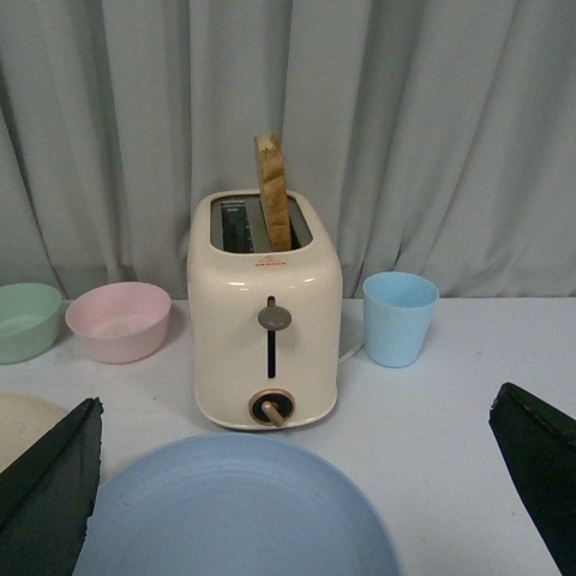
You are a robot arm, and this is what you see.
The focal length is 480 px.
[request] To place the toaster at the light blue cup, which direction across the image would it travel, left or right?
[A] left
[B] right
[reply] [B]
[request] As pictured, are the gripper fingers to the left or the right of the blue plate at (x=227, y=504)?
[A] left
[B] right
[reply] [B]
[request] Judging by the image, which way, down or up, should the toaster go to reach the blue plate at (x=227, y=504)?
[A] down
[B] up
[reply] [A]
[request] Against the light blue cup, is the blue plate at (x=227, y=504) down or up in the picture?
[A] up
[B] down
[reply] [B]
